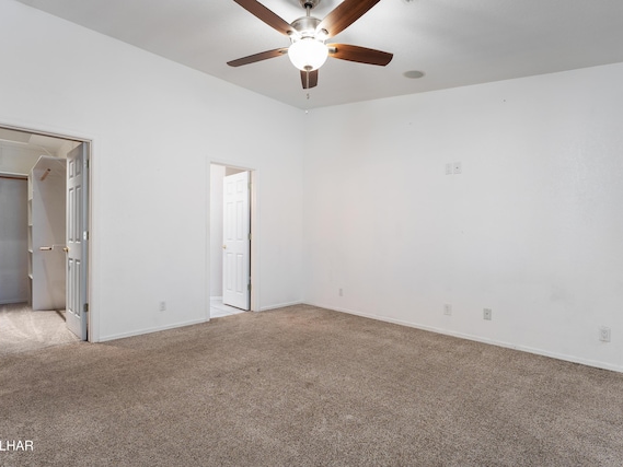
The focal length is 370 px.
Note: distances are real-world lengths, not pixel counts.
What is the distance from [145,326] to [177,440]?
2.24 m

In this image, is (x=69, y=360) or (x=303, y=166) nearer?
(x=69, y=360)

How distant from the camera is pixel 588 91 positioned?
3.61 meters

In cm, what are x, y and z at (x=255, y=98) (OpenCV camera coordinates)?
(-77, -185, 509)

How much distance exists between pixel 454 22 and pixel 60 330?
5.04 meters

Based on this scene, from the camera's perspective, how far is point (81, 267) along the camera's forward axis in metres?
3.70

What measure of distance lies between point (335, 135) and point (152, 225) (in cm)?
287

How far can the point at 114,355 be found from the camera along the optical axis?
332 cm

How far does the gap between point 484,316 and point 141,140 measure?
4226 millimetres

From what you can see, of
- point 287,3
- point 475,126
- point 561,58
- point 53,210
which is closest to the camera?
point 287,3

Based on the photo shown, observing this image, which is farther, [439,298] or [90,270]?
[439,298]

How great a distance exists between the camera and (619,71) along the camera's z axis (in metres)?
3.48

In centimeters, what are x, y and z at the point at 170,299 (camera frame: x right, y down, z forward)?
(-163, 76, 424)

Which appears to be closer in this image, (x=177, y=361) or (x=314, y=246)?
(x=177, y=361)

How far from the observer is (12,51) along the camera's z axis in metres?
3.07

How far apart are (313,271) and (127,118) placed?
3.25 metres

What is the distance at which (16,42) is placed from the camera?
10.1 ft

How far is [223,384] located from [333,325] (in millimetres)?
2034

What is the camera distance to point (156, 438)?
2.08 meters

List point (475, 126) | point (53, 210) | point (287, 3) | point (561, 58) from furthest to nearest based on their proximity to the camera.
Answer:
point (53, 210) > point (475, 126) > point (561, 58) > point (287, 3)

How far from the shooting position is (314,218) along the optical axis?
5.70 m

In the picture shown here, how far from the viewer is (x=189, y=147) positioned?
4.40 metres

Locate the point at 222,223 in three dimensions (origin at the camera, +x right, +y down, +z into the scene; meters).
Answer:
(-1.48, -0.16, 6.16)
